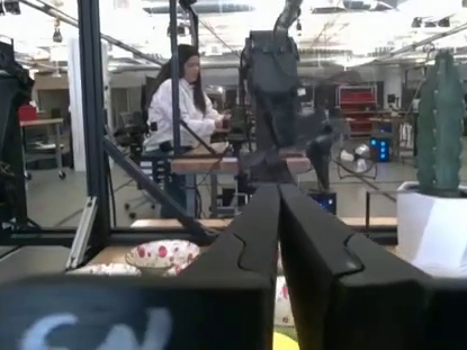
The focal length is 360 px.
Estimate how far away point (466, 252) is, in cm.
56.4
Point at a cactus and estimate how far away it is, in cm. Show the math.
Location: (441, 107)
Edge pixels: (436, 195), (444, 52)
Apparent size = √((444 - 436)² + (195 - 52)²) = 143 px
Actual size ≈ 22.1 cm
Distance = focal length × actual size / apparent size = 360 × 22.1 / 143 = 55.6 cm
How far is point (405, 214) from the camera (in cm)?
60.2
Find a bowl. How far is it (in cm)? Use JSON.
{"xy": [159, 256], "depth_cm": 60.9}
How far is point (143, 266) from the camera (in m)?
0.58
